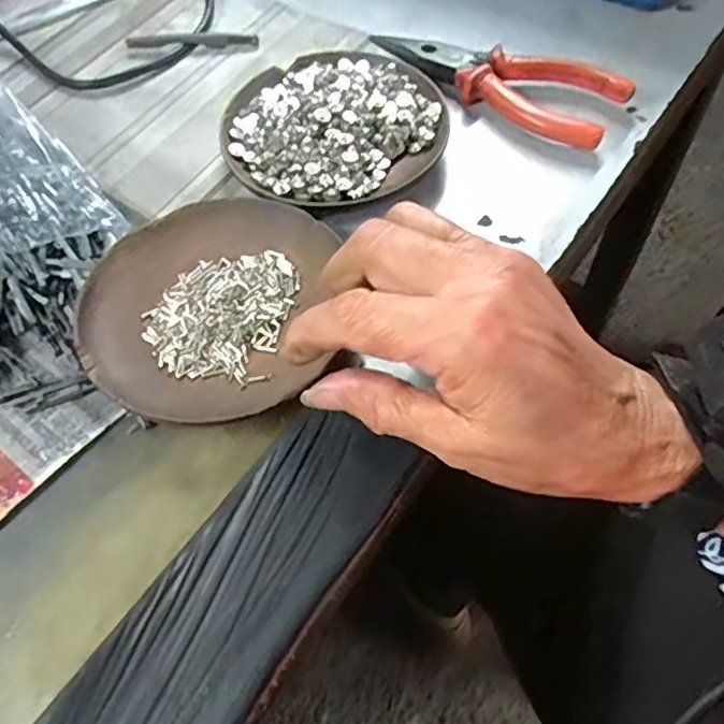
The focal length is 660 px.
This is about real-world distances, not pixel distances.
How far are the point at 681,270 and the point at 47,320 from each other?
3.566ft

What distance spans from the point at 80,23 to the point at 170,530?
0.347m

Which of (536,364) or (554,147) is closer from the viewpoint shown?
(536,364)

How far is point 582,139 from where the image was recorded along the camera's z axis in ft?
1.090

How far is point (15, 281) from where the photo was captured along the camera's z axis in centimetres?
28.8

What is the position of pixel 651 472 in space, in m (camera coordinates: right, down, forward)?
(0.091, 0.035, 0.208)

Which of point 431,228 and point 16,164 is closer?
point 431,228

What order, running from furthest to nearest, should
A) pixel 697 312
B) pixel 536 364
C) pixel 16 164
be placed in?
pixel 697 312, pixel 16 164, pixel 536 364

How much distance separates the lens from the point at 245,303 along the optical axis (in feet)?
0.924

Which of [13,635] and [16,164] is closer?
[13,635]

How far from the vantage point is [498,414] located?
19.7cm

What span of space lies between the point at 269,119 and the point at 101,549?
0.725 feet

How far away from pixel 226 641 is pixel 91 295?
153mm

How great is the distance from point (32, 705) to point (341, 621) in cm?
65.2

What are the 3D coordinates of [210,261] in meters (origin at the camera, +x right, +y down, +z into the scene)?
(-0.069, -0.045, 0.297)

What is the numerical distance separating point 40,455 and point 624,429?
214mm

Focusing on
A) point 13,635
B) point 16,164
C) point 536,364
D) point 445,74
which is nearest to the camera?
point 536,364

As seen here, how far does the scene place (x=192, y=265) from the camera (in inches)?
11.63

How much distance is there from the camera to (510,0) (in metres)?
0.406

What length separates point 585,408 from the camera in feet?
0.655

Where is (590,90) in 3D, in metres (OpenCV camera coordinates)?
(0.122, -0.145, 0.351)

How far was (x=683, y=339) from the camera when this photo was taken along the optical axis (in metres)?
1.089

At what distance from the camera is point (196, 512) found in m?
0.242
